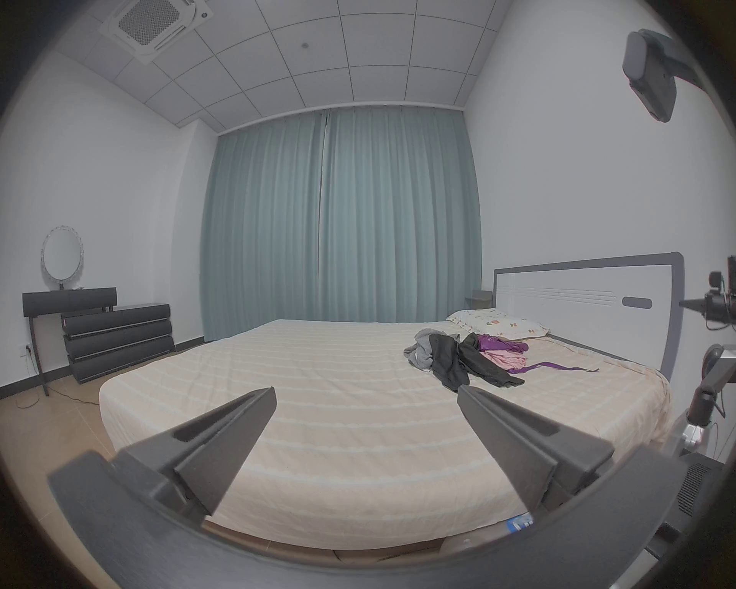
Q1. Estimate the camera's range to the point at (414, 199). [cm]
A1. Approximately 188.5 centimeters

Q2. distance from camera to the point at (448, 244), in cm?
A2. Approximately 190.4 centimeters

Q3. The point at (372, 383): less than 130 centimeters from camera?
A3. Yes

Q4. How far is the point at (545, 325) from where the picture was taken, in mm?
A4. Approximately 955 millimeters

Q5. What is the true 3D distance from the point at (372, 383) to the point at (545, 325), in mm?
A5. Approximately 1135 millimeters

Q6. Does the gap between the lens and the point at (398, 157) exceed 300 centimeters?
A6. No

